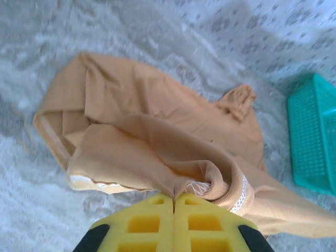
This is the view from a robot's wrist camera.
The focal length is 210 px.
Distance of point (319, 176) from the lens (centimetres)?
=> It's roughly 50.4 centimetres from the lens.
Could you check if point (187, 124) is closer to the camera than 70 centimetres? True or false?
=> true
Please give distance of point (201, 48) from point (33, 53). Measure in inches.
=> Roughly 14.1 inches in a straight line.
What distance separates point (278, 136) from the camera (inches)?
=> It's 23.5 inches away.
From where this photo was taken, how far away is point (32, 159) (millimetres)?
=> Depth: 263 millimetres.
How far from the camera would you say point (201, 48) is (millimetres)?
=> Its depth is about 509 millimetres.
